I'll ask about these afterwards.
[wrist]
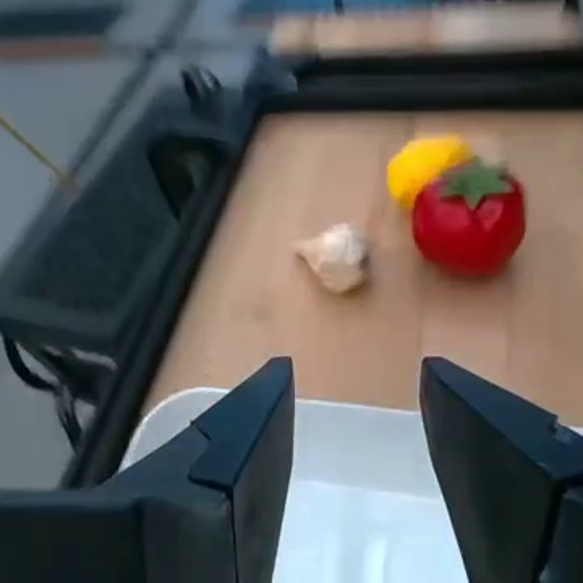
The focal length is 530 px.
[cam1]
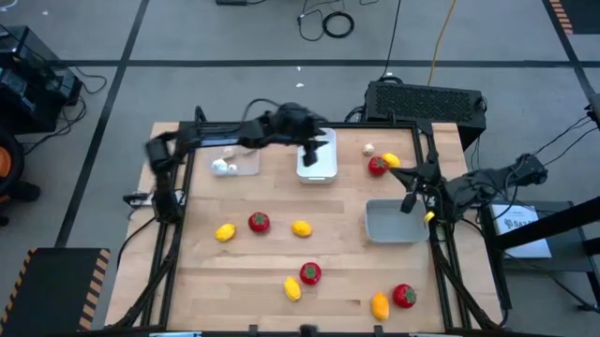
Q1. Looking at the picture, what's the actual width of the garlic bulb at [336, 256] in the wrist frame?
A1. 3.7 cm

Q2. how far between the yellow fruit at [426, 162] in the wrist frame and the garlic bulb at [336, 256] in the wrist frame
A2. 8.2 cm

